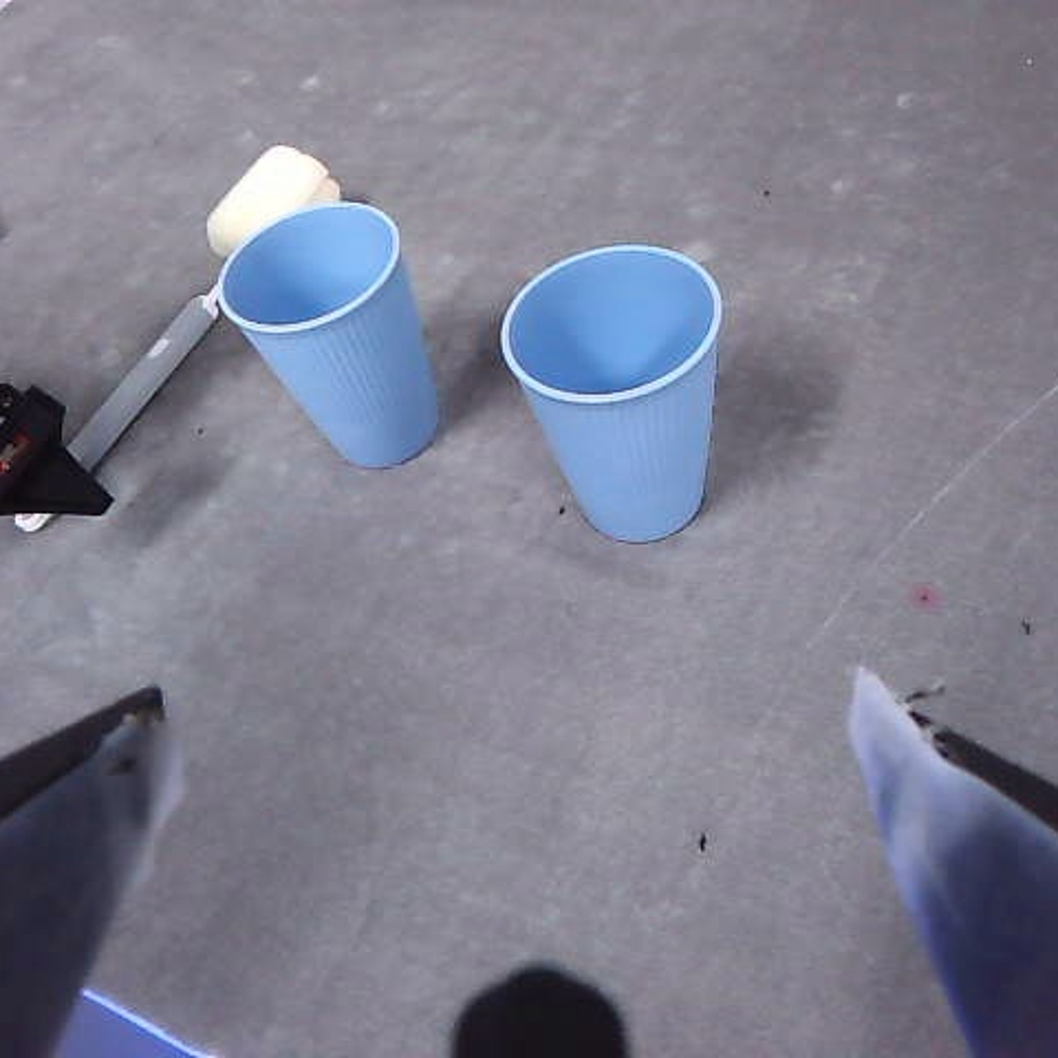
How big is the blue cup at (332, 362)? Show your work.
Physical span ≈ 11.8 cm
Opposite edges: (295, 213), (358, 463)
Span in pixels = sqrt((358 - 295)^2 + (463 - 213)^2) = 258 px
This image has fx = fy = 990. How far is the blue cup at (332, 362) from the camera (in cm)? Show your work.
Distance from the camera = focal length * physical span / span in pixels = 990 * 11.8 / 258 = 45.3 cm
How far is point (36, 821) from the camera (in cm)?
9.6
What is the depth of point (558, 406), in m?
0.356
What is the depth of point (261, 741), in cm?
41.8
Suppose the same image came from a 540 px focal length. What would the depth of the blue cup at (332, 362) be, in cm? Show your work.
Distance from the camera = focal length * physical span / span in pixels = 540 * 11.8 / 258 = 24.7 cm
